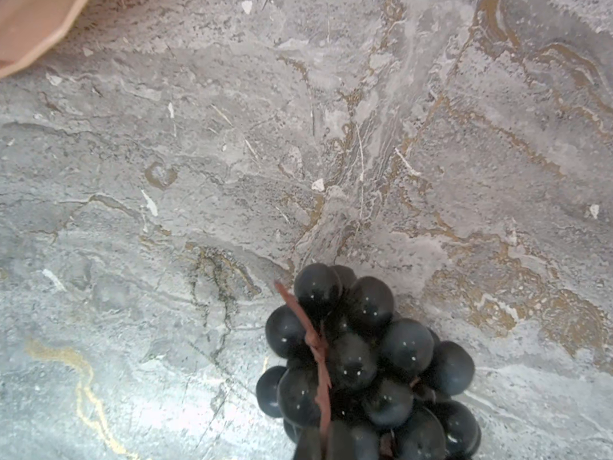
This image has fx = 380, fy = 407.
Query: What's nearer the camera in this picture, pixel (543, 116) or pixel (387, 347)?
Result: pixel (387, 347)
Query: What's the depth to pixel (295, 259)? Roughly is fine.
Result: 19 cm
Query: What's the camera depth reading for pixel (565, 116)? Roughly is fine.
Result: 19 cm
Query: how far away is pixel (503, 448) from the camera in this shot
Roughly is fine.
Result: 19 cm
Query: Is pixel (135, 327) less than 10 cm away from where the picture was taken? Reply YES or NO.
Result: NO
